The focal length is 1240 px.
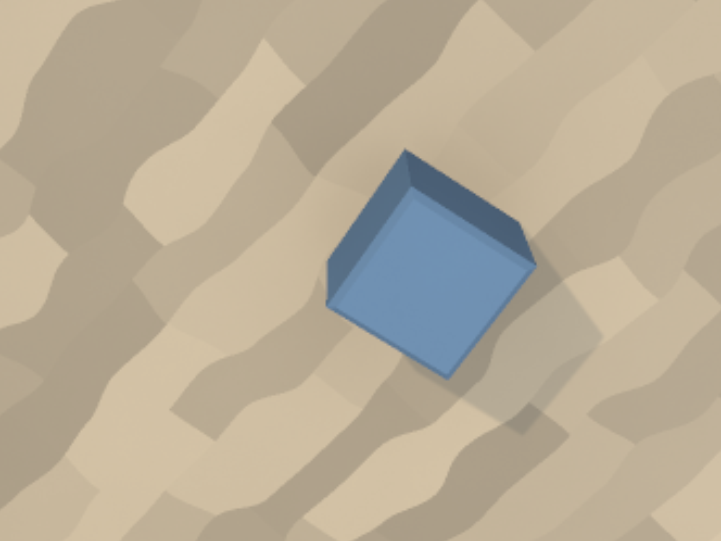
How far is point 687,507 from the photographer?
0.879ft

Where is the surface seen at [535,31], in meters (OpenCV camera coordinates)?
(0.031, -0.043, 0.232)

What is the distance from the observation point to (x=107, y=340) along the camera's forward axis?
25.2 centimetres

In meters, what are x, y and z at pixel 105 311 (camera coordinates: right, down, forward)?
(-0.052, 0.008, 0.250)

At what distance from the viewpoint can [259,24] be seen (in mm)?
230

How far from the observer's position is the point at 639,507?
268 mm

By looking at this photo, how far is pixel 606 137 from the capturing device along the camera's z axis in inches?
9.40

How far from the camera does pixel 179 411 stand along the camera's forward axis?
25.8cm

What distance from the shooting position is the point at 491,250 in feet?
0.715

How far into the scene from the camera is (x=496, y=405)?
0.258 m
